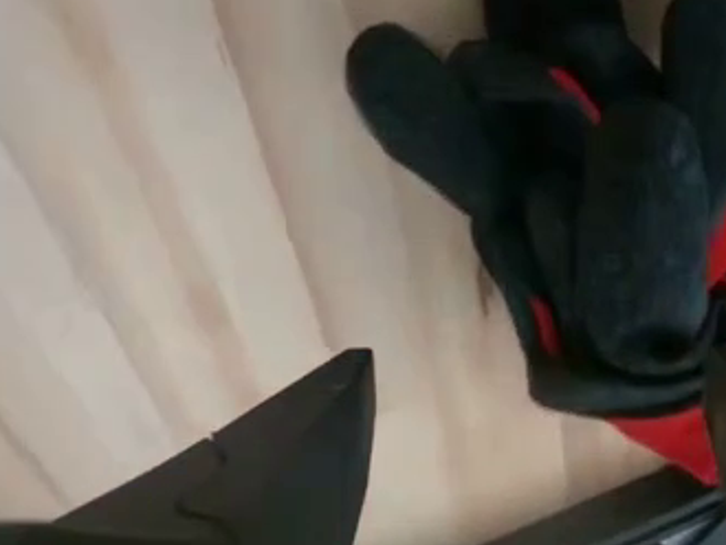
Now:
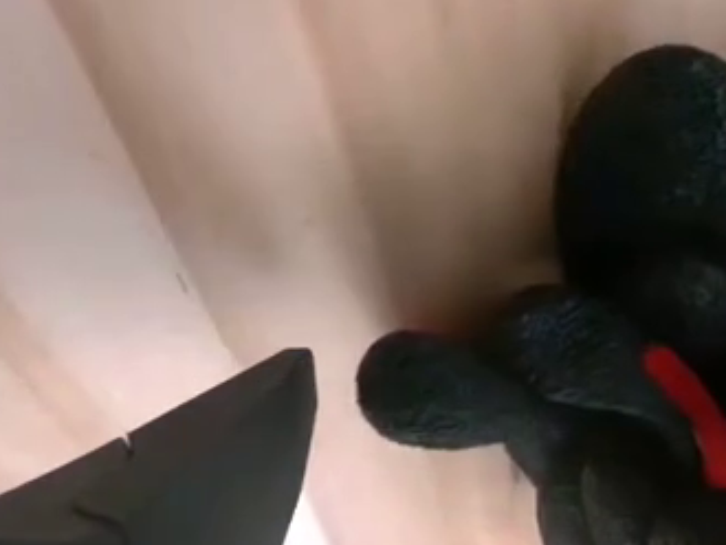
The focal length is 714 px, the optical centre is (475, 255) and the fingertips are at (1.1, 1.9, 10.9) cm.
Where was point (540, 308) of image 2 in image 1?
[474, 46]
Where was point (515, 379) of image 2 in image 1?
[466, 96]
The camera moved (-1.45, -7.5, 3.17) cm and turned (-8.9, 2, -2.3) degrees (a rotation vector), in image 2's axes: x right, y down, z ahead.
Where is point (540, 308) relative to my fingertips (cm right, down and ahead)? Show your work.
Same point in image 1: (474, 46)
Lens distortion: small
Corrected for the turn = (474, 46) rotated by (8.9, -2, 2.3) degrees = (459, -82)
Disparity in y = -82 − 308 = -390 px
Pixels from centre = -82 − 255 = -337 px
Depth = (focal length × move down − pixels from centre × move ahead) ÷ disparity = (714 × (-7.5) − (-337) × 3.17) ÷ (-390) = (-5355 − (-1068.29)) ÷ (-390) = -4286.71 ÷ (-390) = 11.0 cm
Right of the camera = (x − centre x) × depth ÷ focal length = (540 − 475) × 11.0 ÷ 714 = 1.0 cm
Down from the camera = (y − centre y) × depth ÷ focal length = (308 − 255) × 11.0 ÷ 714 = 0.8 cm
Offset = (right, down, depth) − fingertips = (1.0, 0.8, 11.0) − (1.1, 1.9, 10.9) = (-0.1, -1.1, 0.1) cm
Is that point where the fingertips would close? yes
